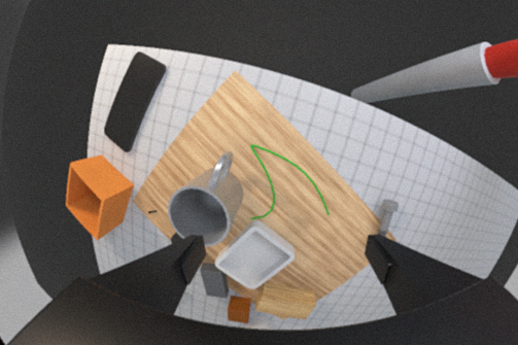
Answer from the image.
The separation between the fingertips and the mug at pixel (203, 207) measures 0.23 metres.
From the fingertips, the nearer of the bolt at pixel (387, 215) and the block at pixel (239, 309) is the bolt.
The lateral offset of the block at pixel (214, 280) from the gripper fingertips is 0.12 metres to the left.
